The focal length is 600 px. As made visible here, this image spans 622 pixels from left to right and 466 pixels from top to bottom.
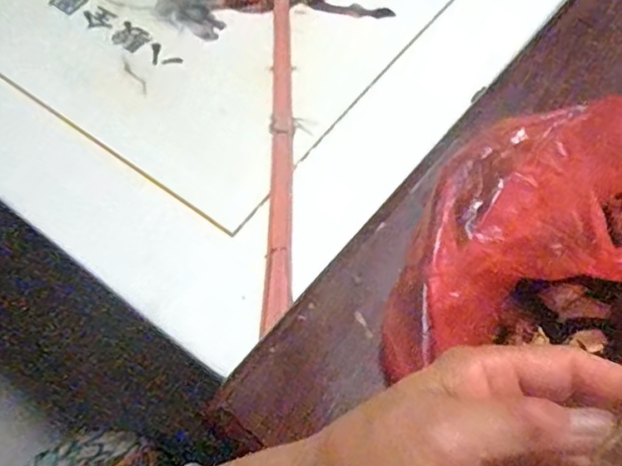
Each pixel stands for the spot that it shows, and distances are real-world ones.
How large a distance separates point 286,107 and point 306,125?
0.075 ft

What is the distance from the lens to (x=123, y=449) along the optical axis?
383 mm

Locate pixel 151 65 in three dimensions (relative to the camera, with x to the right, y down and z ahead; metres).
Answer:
(-0.140, -0.150, 0.576)

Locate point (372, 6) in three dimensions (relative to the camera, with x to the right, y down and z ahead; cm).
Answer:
(6.1, -21.0, 56.9)

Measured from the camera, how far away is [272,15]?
57.9 cm

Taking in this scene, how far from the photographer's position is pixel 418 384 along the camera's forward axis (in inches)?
8.56

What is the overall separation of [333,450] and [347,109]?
0.350 m

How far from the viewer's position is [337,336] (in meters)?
0.340

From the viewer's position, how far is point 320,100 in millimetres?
517

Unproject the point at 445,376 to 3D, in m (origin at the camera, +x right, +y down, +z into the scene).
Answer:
(0.051, 0.054, 0.218)

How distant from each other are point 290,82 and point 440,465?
396 mm

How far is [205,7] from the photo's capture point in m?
0.595

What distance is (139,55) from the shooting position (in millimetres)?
585

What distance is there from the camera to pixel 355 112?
1.679 ft

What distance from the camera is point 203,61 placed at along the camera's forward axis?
0.561 m
